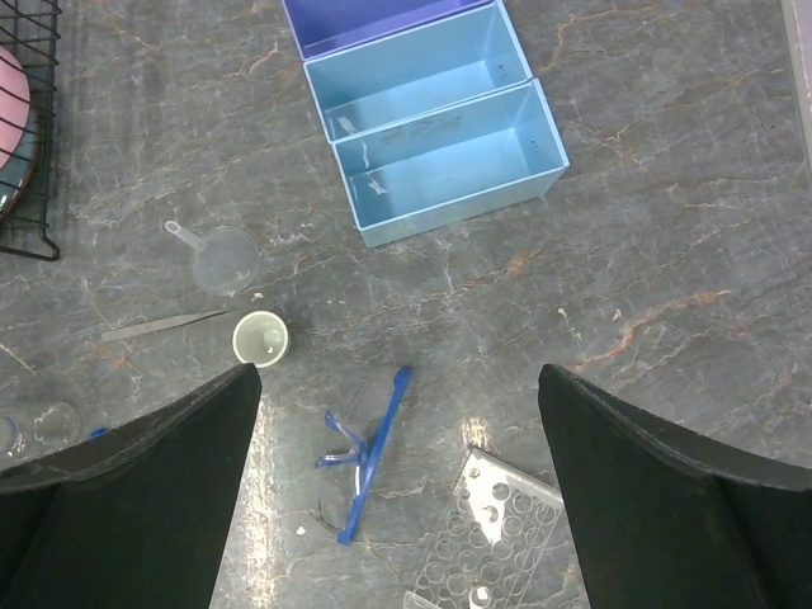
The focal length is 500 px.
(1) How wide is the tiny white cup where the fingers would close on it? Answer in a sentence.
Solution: Width-wise, the tiny white cup comes in at 45 millimeters.
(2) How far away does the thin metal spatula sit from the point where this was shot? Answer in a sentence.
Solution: Looking through the camera, the thin metal spatula is about 440 millimeters away.
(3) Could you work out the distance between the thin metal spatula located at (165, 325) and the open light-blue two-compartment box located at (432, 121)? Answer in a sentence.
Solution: The straight-line distance between the thin metal spatula and the open light-blue two-compartment box is 290 millimeters.
